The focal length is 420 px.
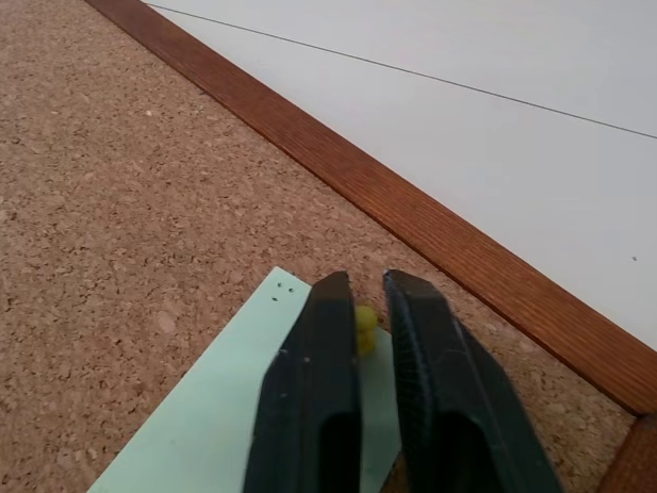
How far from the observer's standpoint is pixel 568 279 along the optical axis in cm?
12.2

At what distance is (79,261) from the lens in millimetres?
113

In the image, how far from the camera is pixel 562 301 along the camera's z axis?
106 mm

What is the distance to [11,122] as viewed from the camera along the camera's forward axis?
145mm

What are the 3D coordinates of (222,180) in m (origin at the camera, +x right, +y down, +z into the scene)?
(-0.033, -0.021, 0.131)

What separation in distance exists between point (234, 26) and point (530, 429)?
0.661 feet

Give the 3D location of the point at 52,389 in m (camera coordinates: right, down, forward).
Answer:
(-0.063, 0.033, 0.094)

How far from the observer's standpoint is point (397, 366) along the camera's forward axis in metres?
0.084

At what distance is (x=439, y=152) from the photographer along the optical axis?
151 mm

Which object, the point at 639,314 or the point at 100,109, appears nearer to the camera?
the point at 639,314

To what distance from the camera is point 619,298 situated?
0.392 feet

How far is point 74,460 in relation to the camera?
0.086 meters

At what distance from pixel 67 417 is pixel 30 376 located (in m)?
0.015

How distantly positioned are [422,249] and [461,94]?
0.088 m

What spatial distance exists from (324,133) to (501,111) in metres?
0.075

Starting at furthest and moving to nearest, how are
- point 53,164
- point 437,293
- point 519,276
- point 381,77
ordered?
point 381,77, point 53,164, point 519,276, point 437,293

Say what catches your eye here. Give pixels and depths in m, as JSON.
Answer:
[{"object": "green note", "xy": [235, 417], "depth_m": 0.092}, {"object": "yellow pushpin", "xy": [365, 321], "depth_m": 0.098}]

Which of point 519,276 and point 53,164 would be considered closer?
point 519,276
